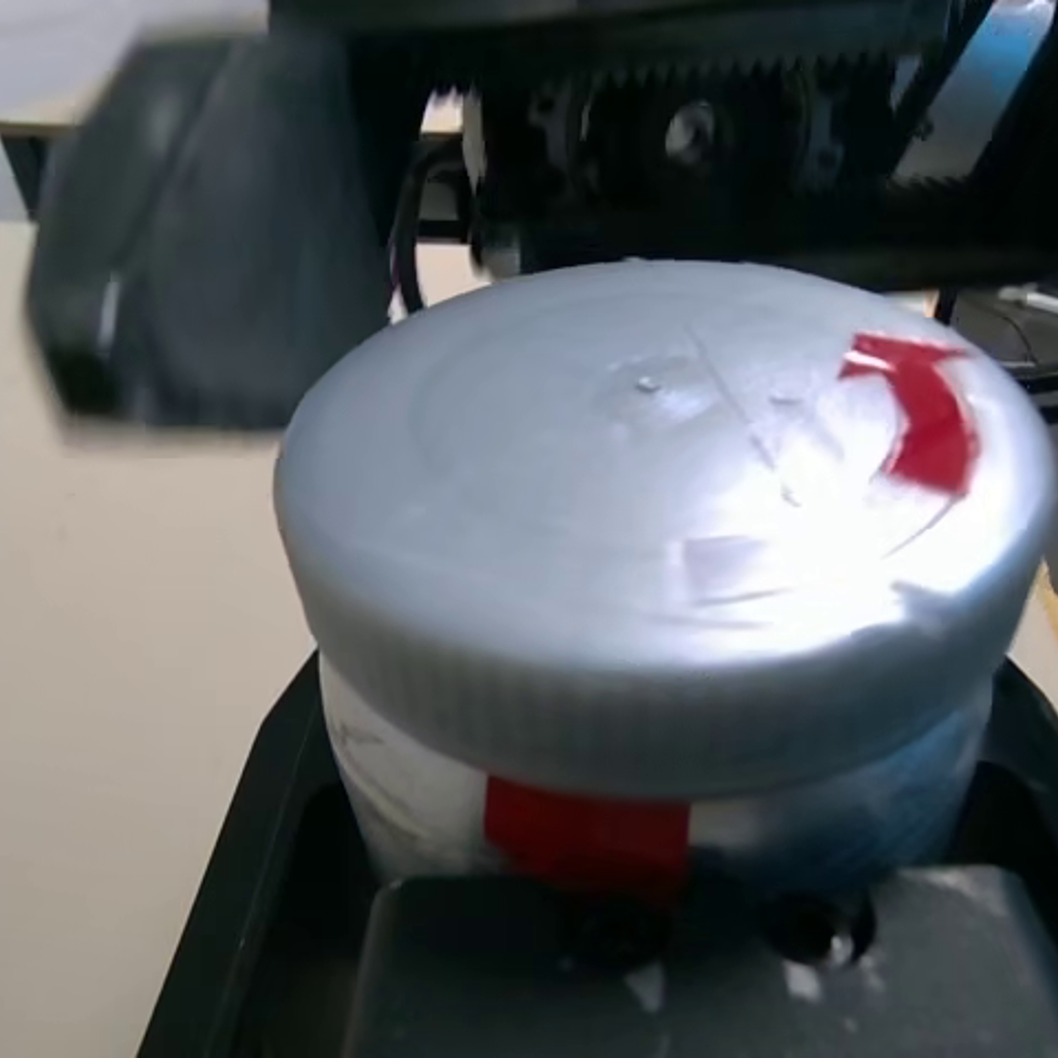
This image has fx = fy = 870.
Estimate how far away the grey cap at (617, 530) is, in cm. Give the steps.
True size: about 5.5 cm
Edges: (283, 530), (1043, 530)
Size in the image = 1043 - 283 = 760 px
Depth = focal length * true size / size in the image = 870 * 5.5 / 760 = 6.3 cm
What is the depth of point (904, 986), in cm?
5.6
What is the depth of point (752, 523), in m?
0.059
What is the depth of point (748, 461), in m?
0.063
